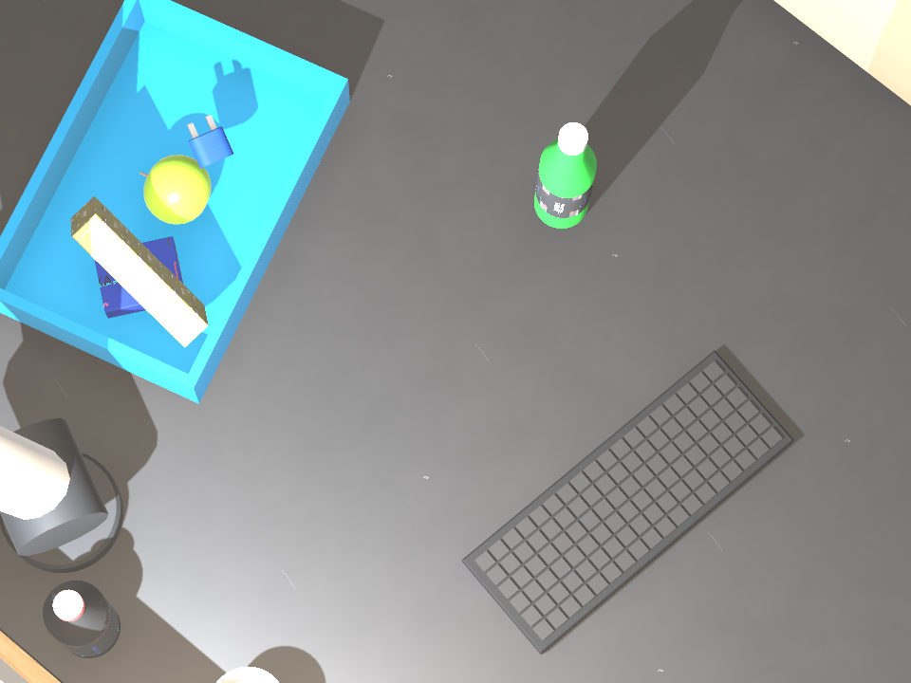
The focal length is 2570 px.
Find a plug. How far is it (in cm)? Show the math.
Location: (210, 144)
Edges: (192, 147), (224, 133)
Apparent size = √((224 − 192)² + (147 − 133)²) = 35 px
Actual size ≈ 3.8 cm
Depth = focal length × actual size ÷ apparent size = 2570 × 3.8 ÷ 35 = 279.0 cm
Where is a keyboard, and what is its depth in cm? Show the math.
Location: (627, 502)
Edges: (501, 607), (753, 394)
Apparent size = √((753 − 501)² + (607 − 394)²) = 330 px
Actual size ≈ 35.7 cm
Depth = focal length × actual size ÷ apparent size = 2570 × 35.7 ÷ 330 = 278.0 cm
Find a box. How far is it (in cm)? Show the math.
Location: (139, 271)
Edges: (78, 211), (199, 332)
Apparent size = √((199 − 78)² + (332 − 211)²) = 171 px
Actual size ≈ 17.8 cm
Depth = focal length × actual size ÷ apparent size = 2570 × 17.8 ÷ 171 = 267.5 cm
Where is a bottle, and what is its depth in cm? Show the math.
Location: (82, 618)
Edges: (59, 641), (104, 597)
Apparent size = √((104 − 59)² + (641 − 597)²) = 63 px
Actual size ≈ 6.3 cm
Depth = focal length × actual size ÷ apparent size = 2570 × 6.3 ÷ 63 = 257.0 cm
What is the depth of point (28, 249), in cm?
281.6
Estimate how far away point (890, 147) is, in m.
2.861
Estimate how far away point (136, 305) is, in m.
2.776
